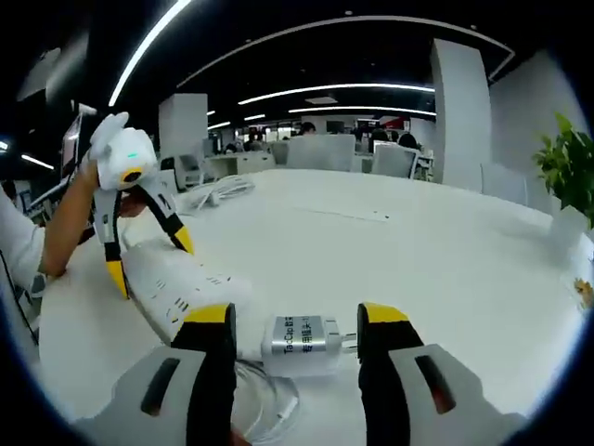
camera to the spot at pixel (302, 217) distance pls approximately 37.4 cm
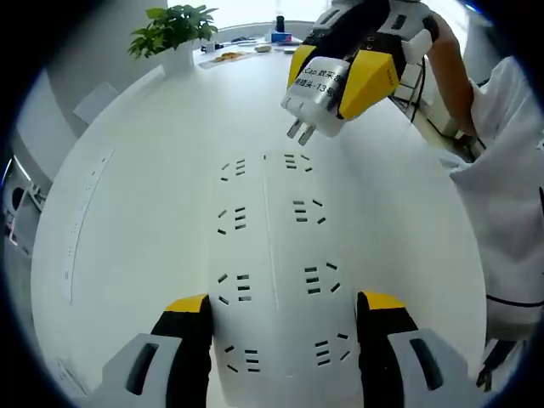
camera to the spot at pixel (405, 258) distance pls approximately 12.6 cm
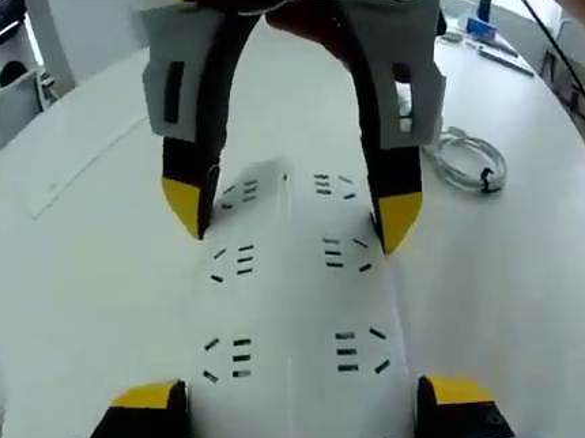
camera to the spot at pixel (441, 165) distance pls approximately 19.9 cm
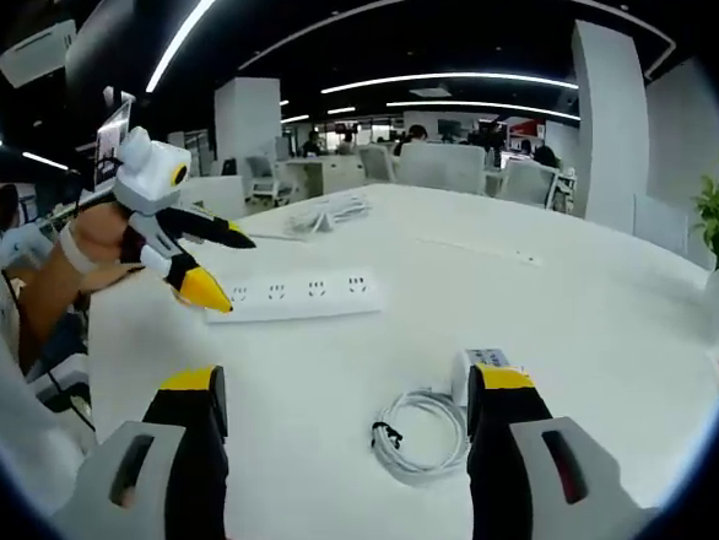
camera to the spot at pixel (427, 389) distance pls approximately 18.0 cm
